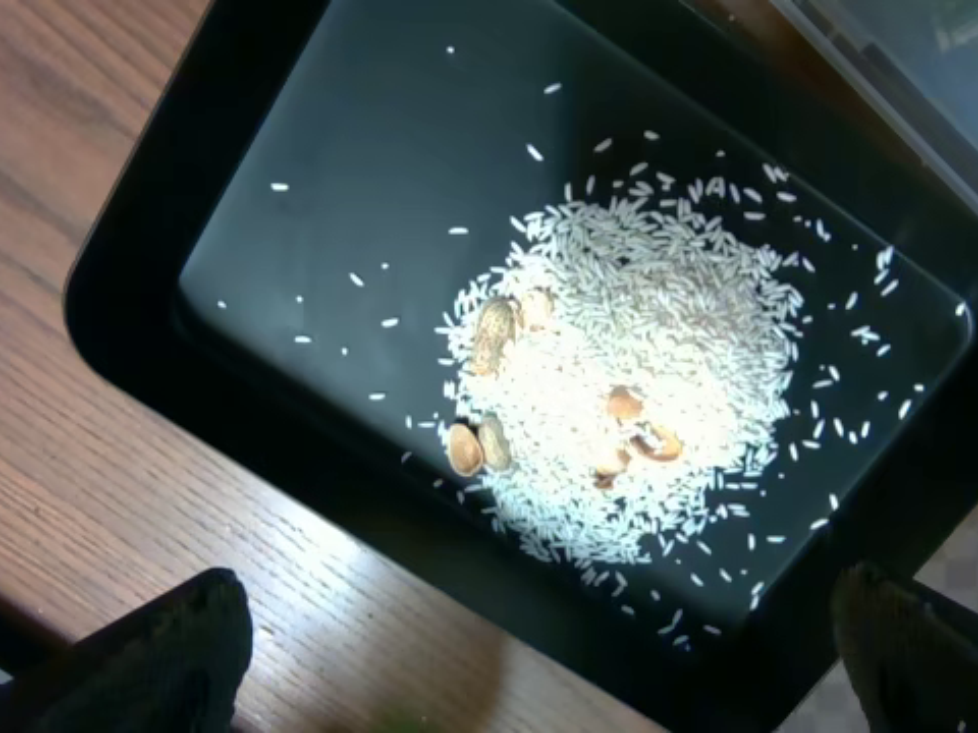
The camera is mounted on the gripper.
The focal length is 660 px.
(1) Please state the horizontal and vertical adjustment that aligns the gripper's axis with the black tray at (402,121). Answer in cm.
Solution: left: 4.5 cm, up: 4.9 cm
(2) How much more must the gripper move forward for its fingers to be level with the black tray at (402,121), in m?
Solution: approximately 0.167 m
